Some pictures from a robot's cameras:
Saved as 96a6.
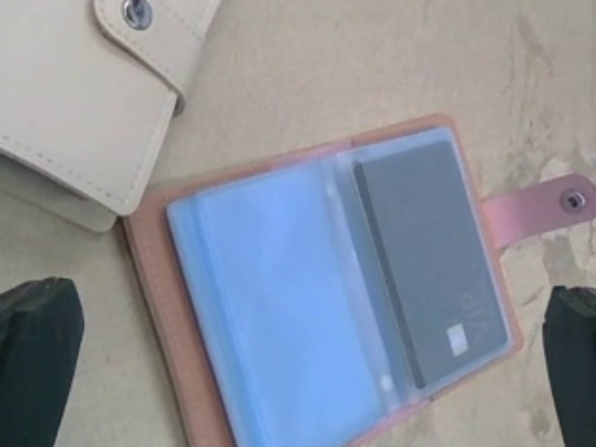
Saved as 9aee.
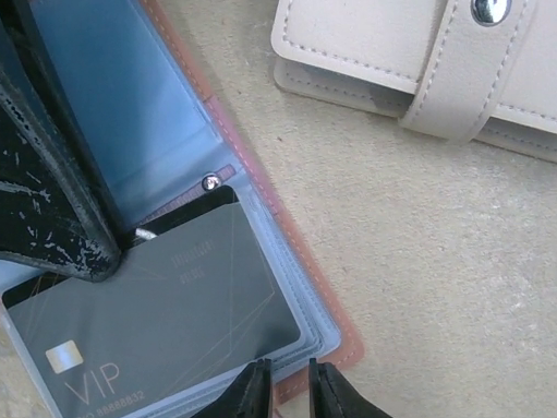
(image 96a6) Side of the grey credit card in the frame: right.
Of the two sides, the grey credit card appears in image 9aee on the left.
